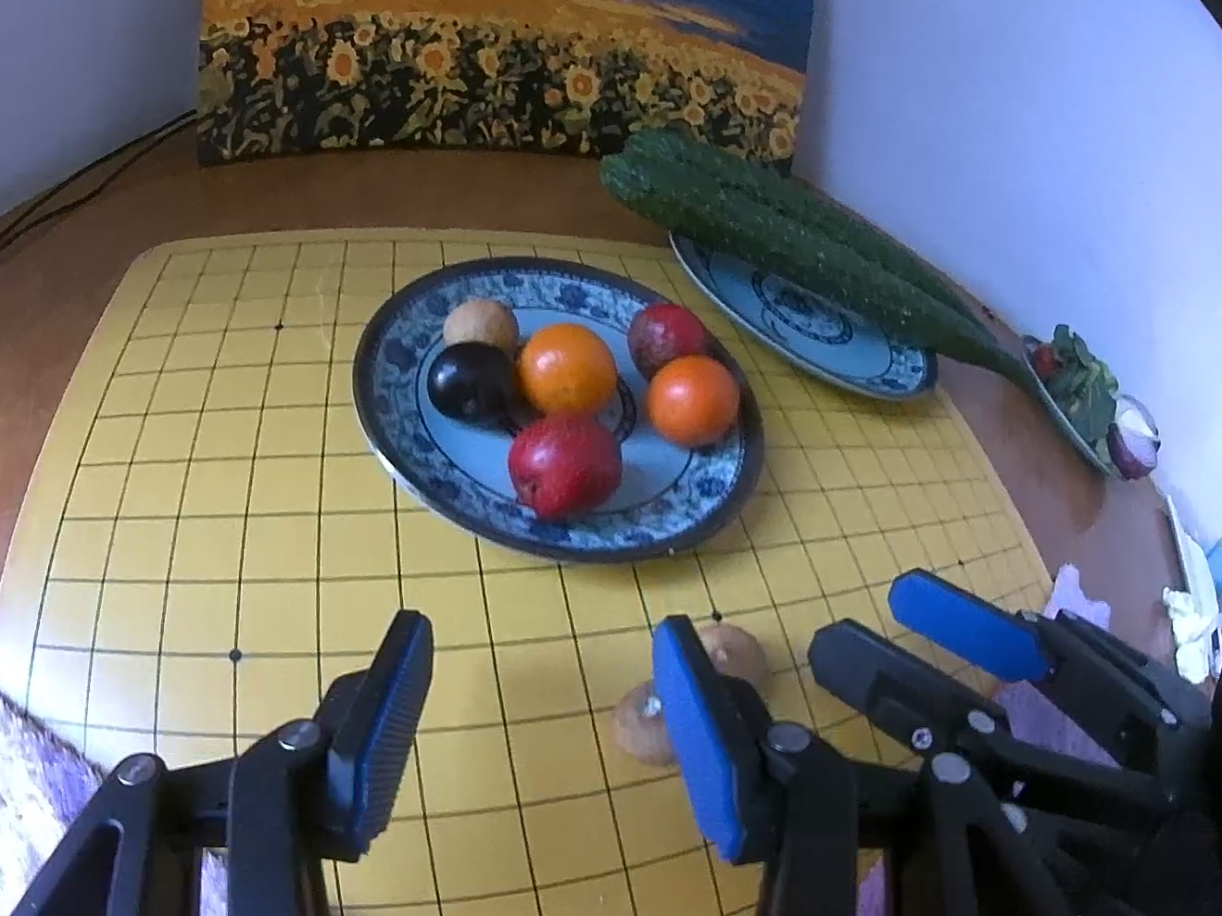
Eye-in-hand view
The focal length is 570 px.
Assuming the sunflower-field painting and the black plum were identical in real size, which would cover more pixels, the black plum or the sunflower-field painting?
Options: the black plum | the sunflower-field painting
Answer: the black plum
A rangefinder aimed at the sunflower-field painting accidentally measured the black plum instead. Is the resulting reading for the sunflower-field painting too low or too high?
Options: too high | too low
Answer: too low
